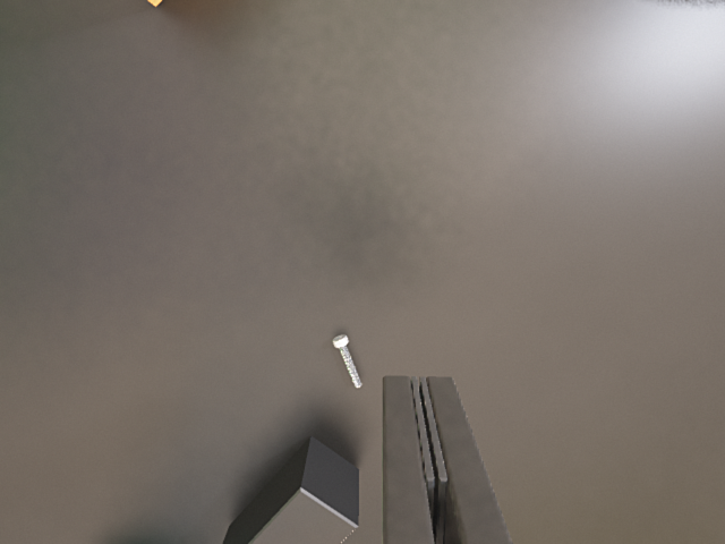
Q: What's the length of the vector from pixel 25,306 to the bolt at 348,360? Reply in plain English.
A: Pixel 25,306 and the bolt at 348,360 are 16.7 centimeters apart.
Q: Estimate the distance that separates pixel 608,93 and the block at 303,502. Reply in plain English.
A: Pixel 608,93 and the block at 303,502 are 23.3 centimeters apart.
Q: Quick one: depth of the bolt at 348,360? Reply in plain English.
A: Looking through the camera, the bolt at 348,360 is about 20.7 centimeters away.
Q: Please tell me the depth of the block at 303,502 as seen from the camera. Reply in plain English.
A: Measured from the camera, the block at 303,502 is 18.8 centimeters away.
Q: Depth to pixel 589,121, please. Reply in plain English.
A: The depth of pixel 589,121 is 18.4 centimeters.
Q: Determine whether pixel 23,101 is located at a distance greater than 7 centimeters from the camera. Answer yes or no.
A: yes
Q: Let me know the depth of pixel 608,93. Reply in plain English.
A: Judging by eye, pixel 608,93 is 18.1 centimeters from the camera.
